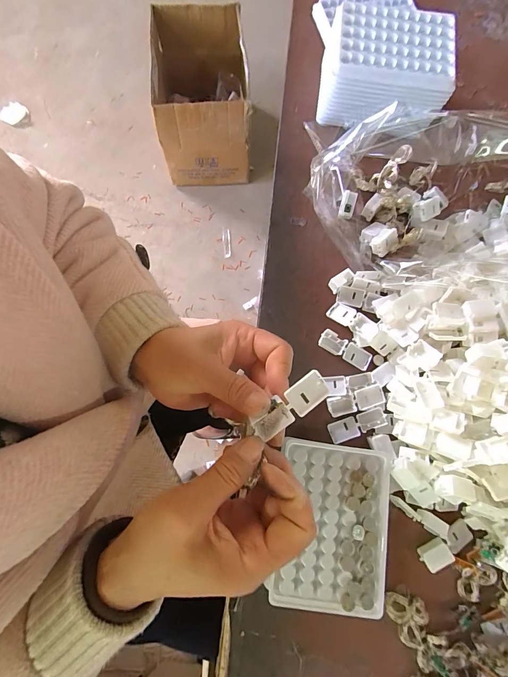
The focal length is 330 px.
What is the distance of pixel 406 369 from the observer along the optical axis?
0.318 metres

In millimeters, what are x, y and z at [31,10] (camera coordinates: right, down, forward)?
(-871, -1281, 1296)

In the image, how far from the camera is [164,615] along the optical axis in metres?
0.434

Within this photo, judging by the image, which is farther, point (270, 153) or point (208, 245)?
point (270, 153)

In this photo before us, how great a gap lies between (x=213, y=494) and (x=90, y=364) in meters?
0.133

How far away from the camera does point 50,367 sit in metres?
0.211

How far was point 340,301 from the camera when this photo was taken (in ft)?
1.170

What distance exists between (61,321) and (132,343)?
4.9 cm

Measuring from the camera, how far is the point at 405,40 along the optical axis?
13.65 inches

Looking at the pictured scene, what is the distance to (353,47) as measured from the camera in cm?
34.4

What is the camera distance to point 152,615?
0.701ft

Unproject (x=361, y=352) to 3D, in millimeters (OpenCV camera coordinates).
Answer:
(111, 15, 343)

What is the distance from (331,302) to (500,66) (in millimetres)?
423

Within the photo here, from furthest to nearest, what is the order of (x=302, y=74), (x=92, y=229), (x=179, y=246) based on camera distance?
(x=179, y=246)
(x=302, y=74)
(x=92, y=229)

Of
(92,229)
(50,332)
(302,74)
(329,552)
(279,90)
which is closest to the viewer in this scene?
(50,332)

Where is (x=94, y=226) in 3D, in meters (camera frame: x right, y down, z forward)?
(-0.150, -0.106, 0.313)

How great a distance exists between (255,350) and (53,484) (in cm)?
14.7

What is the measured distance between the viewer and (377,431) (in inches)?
13.00

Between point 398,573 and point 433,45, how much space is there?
52.9cm

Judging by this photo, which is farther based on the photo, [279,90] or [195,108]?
[279,90]

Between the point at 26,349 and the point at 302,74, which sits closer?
the point at 26,349

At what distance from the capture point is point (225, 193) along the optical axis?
118.5 cm

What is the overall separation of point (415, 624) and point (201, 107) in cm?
110.8
